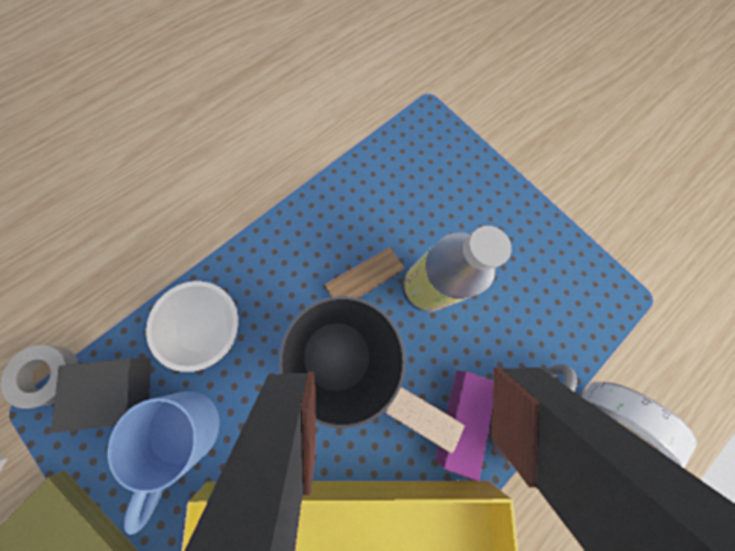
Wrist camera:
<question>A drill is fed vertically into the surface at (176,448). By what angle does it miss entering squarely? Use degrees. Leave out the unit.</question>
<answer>0</answer>
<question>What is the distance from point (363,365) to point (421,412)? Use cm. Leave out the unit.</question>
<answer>7.9</answer>
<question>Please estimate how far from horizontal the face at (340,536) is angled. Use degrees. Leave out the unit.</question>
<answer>0</answer>
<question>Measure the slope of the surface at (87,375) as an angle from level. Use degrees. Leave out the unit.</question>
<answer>0</answer>
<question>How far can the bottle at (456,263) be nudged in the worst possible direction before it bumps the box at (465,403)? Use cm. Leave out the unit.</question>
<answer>6.9</answer>
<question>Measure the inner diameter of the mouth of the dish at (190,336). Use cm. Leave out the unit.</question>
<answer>8.1</answer>
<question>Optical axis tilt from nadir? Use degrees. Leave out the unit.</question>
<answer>15</answer>
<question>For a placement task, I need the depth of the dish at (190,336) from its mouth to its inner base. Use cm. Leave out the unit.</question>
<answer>2.5</answer>
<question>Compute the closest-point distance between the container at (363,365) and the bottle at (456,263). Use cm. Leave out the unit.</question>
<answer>6.0</answer>
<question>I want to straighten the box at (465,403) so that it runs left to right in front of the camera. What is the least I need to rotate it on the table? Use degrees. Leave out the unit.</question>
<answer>72</answer>
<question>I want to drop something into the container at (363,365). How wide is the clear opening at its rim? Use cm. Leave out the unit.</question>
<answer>8.2</answer>
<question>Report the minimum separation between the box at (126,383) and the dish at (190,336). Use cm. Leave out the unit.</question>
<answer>1.4</answer>
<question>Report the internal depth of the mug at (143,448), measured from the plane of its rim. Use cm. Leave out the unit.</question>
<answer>6.1</answer>
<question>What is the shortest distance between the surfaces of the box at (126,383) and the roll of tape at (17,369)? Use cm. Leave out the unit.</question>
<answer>0.9</answer>
